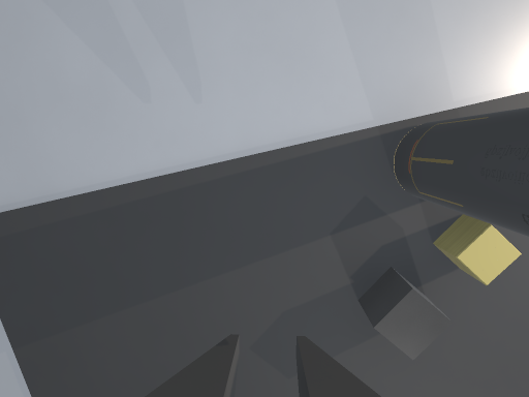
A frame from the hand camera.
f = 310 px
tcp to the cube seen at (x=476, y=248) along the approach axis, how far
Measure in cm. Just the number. 5.2
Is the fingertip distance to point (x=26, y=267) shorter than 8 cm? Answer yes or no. No.
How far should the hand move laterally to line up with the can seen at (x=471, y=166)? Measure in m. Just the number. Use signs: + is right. +0.086
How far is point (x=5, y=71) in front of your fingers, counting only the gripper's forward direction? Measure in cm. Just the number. 8.6
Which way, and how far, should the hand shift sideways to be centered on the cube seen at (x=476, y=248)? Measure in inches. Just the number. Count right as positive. +5.2
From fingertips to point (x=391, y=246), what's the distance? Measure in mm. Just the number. 123
